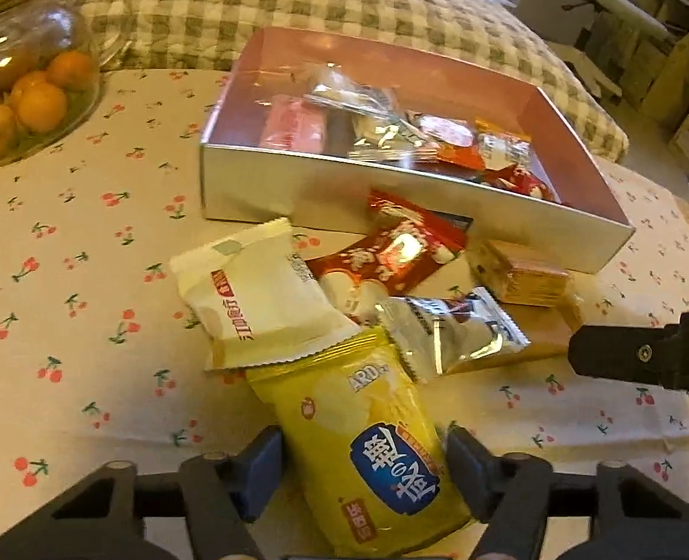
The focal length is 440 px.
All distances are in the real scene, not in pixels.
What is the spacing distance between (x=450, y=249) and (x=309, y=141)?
99 millimetres

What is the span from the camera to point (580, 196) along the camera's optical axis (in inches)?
11.16

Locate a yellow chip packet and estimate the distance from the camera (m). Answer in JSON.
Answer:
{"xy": [370, 460], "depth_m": 0.127}

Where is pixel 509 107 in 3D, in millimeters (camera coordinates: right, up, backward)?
(151, 166, -369)

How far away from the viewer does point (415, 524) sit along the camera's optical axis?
0.117 metres

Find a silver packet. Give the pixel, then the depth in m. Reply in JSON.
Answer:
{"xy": [452, 327], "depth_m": 0.166}

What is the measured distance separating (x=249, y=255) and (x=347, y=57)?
9.51 inches

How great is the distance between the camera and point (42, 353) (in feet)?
0.532

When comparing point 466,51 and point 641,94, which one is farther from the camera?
point 641,94

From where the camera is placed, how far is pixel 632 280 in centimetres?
27.0

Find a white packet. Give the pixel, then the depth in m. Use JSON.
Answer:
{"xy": [258, 295], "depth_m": 0.168}

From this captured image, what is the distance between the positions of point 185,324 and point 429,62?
29.7cm

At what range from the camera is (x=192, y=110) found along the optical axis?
295 mm

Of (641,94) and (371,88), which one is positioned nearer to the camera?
(371,88)

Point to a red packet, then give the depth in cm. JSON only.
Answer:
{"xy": [399, 256], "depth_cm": 19.4}

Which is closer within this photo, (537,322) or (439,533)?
(439,533)

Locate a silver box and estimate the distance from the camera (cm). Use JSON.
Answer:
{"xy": [311, 186], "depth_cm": 21.0}

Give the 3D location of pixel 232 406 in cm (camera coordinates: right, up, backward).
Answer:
(-4.5, -4.9, -16.5)

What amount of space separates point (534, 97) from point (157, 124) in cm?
31.8

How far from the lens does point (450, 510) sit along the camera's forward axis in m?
0.119

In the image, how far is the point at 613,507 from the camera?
6.4cm

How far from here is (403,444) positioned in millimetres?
129
